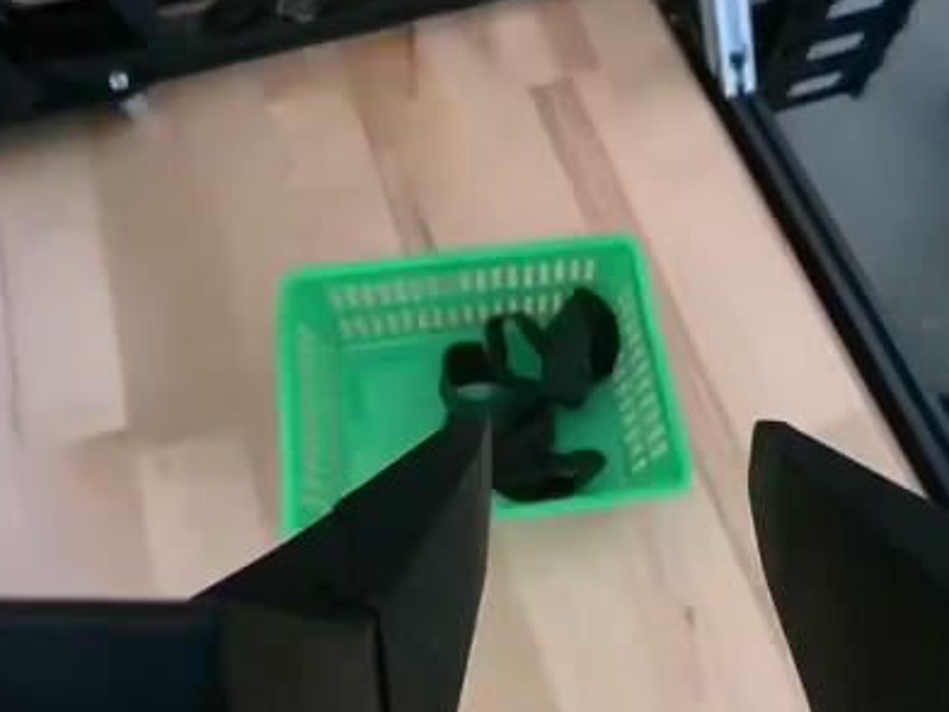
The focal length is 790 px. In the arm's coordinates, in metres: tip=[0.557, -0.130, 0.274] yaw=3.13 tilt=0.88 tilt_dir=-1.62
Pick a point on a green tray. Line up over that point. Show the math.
Green tray: at (323, 391)
Spot straight below the gripper: (541, 676)
Gap right in the image ~ -0.107 m
Gap up in the image ~ 0.121 m
Image right, in the arm's axes = (cos(yaw), sin(yaw)) = (cos(3.13), sin(3.13)) = (-1.000, 0.012)
Image up, in the arm's axes = (-sin(yaw), cos(yaw)) = (-0.012, -1.000)
Move = gap right * image right + gap up * image up = -0.107 * (-1.000, 0.012) + 0.121 * (-0.012, -1.000) = (0.106, -0.122) m
Target = tip + move = (0.557, -0.130) + (0.106, -0.122) = (0.663, -0.252) m
Length of the move = sqrt(0.106**2 + (-0.122)**2) = 0.162 m
Lined up already (within 0.02 m)? 0.162 >= 0.02, so no
